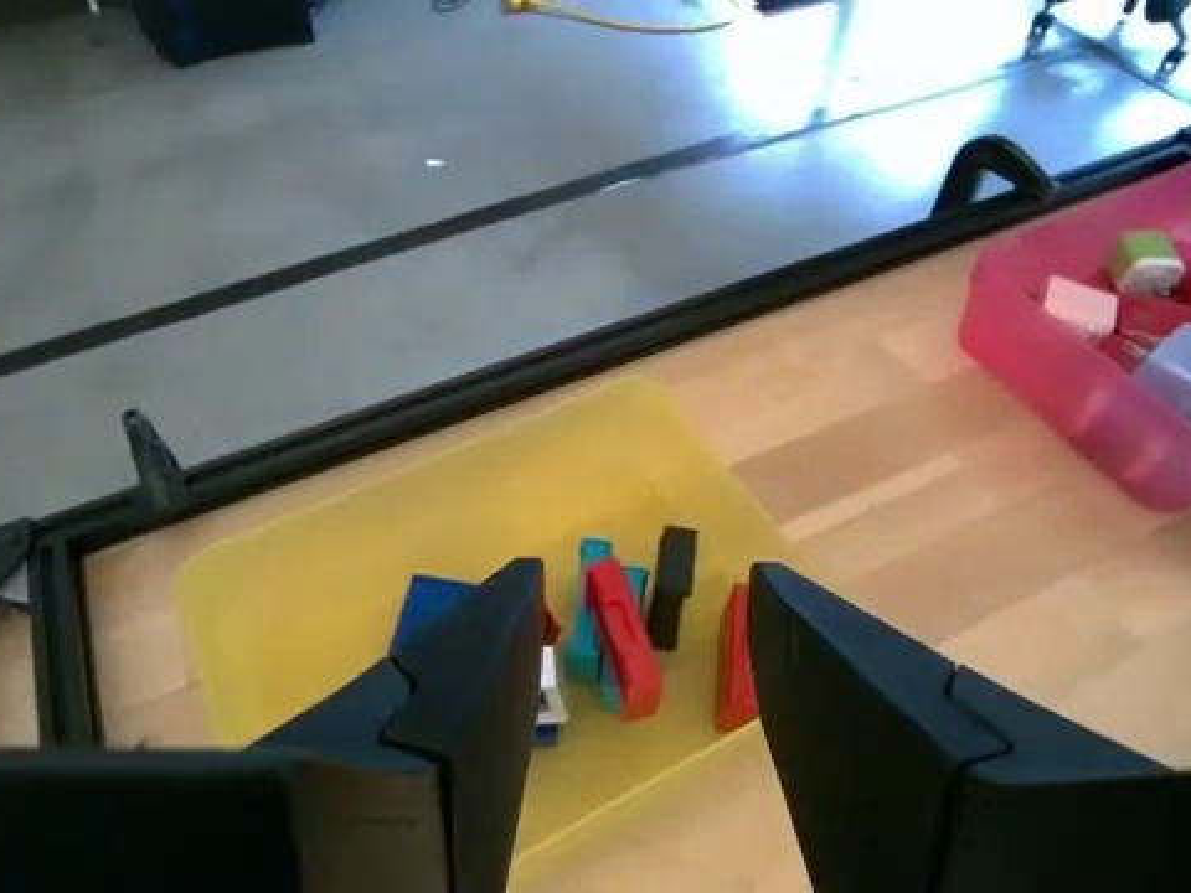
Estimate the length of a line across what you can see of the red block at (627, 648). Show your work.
True size ~ 7.1 cm
Opposite edges: (601, 561), (647, 715)
Size in the image = sqrt((647 - 601)**2 + (715 - 561)**2) = 161 px
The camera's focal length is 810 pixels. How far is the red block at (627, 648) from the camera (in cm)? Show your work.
Depth = focal length * true size / size in the image = 810 * 7.1 / 161 = 35.7 cm
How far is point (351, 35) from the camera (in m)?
2.56
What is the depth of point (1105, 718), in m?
0.39
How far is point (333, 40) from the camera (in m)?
2.53
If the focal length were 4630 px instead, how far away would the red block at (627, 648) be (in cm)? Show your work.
Depth = focal length * true size / size in the image = 4630 * 7.1 / 161 = 204.2 cm
